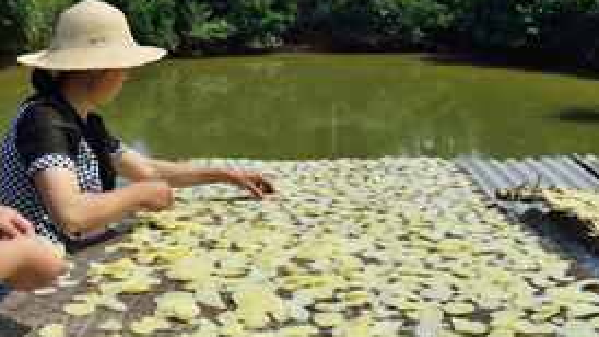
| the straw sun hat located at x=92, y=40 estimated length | 0.35 m |
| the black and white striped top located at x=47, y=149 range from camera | 2.20 m |
